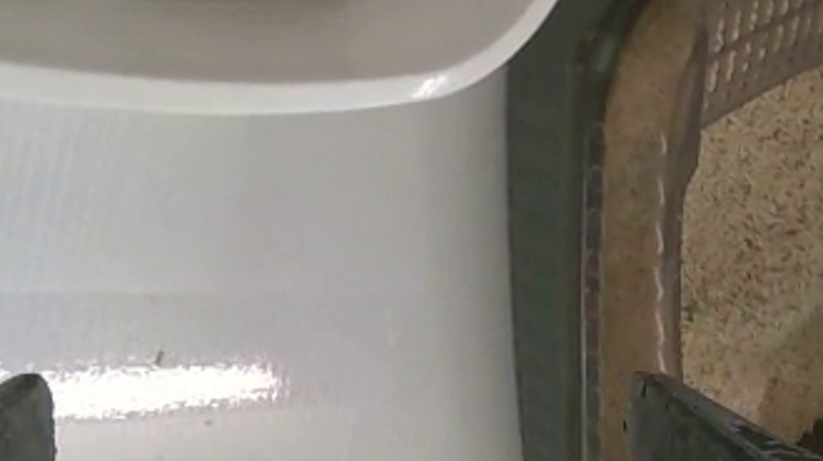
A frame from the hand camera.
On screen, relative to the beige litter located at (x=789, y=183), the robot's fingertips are lower.
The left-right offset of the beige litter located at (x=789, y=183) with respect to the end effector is 22.9 centimeters right.
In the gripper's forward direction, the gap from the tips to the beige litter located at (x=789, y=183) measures 27.1 centimeters.
